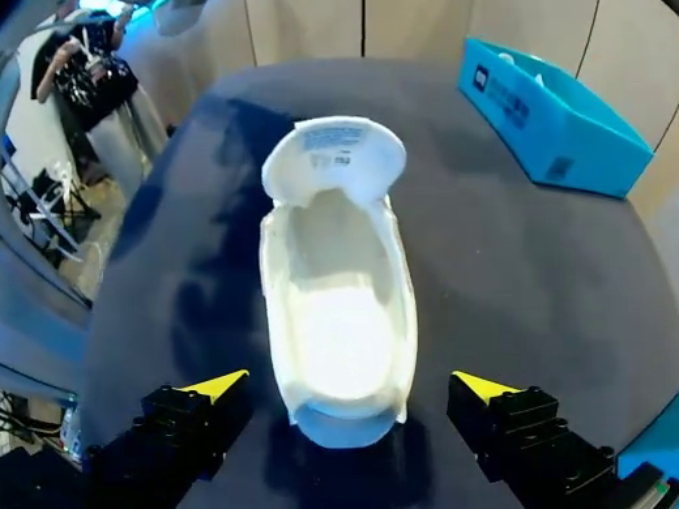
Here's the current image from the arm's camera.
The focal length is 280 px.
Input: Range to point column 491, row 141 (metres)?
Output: 0.399 metres
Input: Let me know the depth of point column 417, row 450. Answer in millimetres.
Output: 173 millimetres
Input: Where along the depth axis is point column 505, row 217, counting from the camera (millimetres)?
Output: 302 millimetres
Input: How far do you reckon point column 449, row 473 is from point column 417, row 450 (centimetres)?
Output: 3.8 centimetres
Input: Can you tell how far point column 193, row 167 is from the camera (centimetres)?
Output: 38.5 centimetres
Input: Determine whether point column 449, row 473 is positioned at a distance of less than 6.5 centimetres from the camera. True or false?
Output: False
